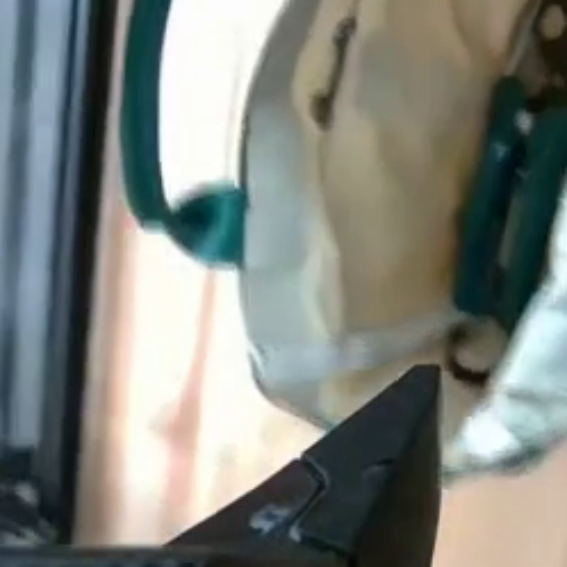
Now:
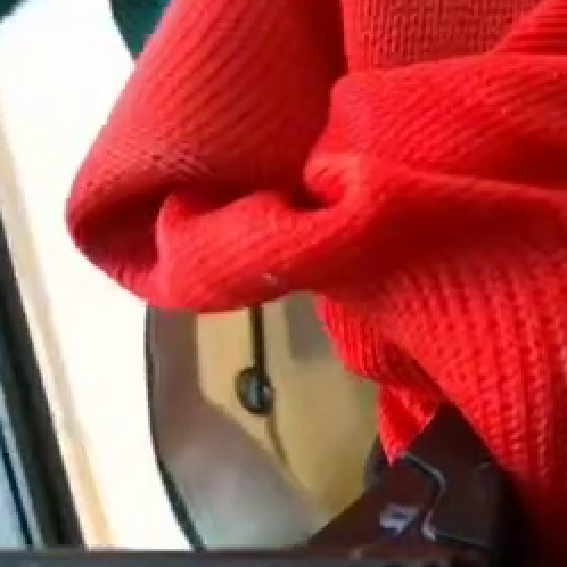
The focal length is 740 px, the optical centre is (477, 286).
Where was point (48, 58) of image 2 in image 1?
out of view
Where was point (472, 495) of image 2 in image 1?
on the gripper
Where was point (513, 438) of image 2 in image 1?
on the gripper
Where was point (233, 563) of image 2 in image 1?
on the gripper
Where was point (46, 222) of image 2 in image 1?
out of view
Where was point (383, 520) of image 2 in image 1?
on the gripper
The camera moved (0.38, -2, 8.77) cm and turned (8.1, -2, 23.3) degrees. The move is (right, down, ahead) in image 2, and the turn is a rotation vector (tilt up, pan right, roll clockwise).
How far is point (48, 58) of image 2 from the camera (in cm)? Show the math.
In image 1: out of view, so can't triangulate
Depth ≈ 35.1 cm
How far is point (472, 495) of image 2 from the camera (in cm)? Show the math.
In image 1: it moves with the camera, so can't triangulate
Depth ≈ 6.8 cm
